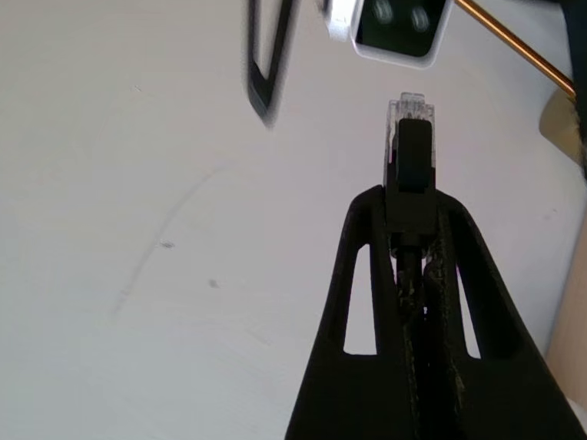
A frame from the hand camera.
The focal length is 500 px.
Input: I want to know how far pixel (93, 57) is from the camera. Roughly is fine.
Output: 0.44 metres
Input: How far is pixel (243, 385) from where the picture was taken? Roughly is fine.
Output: 0.39 metres
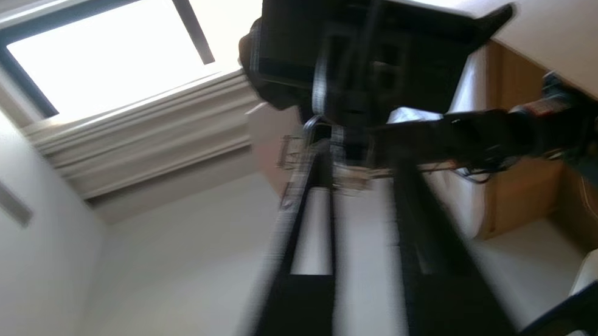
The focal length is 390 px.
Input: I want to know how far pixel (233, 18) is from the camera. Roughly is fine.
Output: 2.35 metres
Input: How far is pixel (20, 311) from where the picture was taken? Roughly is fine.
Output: 1.92 metres
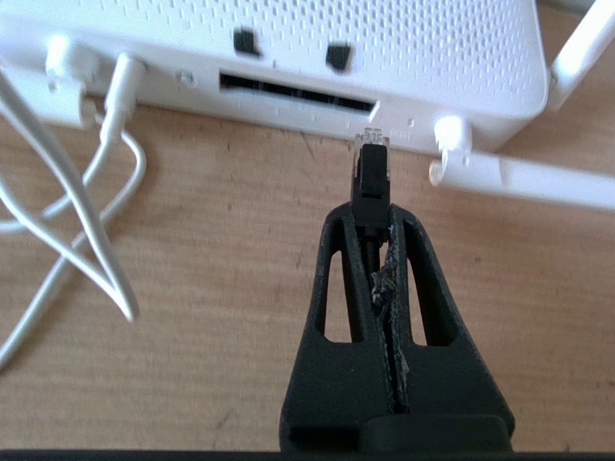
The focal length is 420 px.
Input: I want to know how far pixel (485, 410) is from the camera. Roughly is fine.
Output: 0.07 metres
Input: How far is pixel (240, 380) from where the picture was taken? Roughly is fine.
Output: 0.14 metres
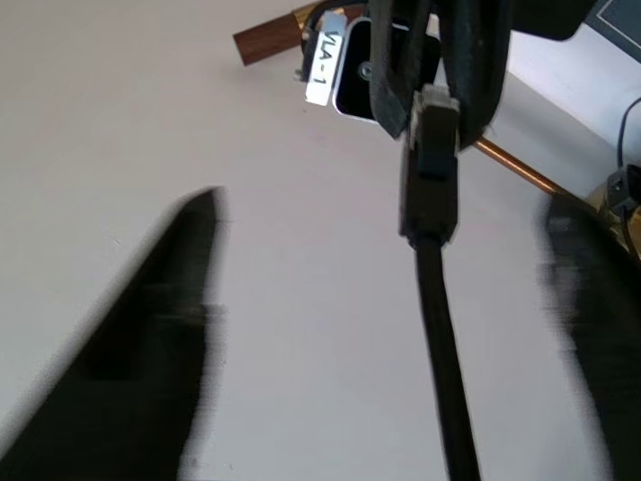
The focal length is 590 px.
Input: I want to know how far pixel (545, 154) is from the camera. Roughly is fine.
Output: 0.72 metres
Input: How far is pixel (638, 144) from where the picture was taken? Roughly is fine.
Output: 0.76 metres
